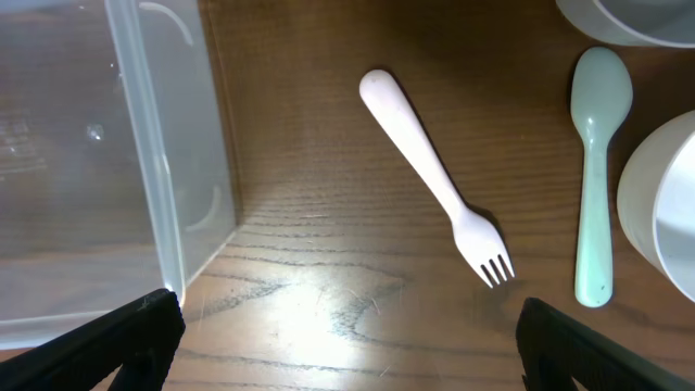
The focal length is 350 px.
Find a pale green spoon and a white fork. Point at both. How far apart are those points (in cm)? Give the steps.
Pale green spoon: pixel (602, 86), depth ~ 19.9 cm
White fork: pixel (476, 235), depth ~ 22.0 cm
Gap in the image plane ~ 10.9 cm
Depth gap = 22.0 - 19.9 = 2.1 cm
Straight-line distance = sqrt(gap in the image plane**2 + depth gap**2) = sqrt(10.9**2 + 2.1**2) = 11.1 cm
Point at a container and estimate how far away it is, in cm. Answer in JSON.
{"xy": [116, 204], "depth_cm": 24.1}
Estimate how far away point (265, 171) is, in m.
0.231
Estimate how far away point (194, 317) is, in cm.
25.4
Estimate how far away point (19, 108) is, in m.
0.233
